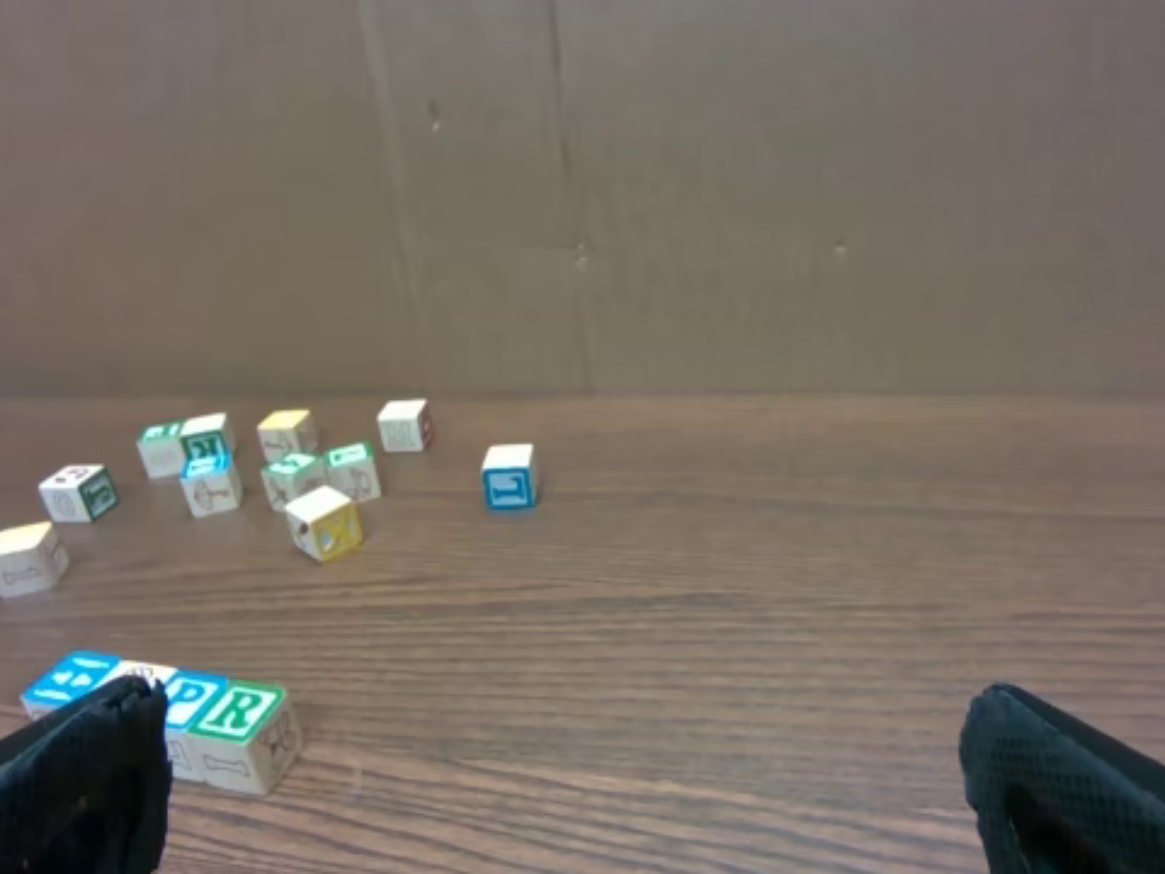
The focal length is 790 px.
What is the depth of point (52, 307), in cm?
77.7
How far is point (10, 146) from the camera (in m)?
0.70
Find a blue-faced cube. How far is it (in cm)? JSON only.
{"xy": [510, 484], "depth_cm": 49.1}
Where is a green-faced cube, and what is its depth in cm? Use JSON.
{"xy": [246, 736], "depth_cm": 30.6}
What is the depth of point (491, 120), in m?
0.58
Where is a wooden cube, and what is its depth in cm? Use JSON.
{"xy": [25, 559], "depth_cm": 45.8}
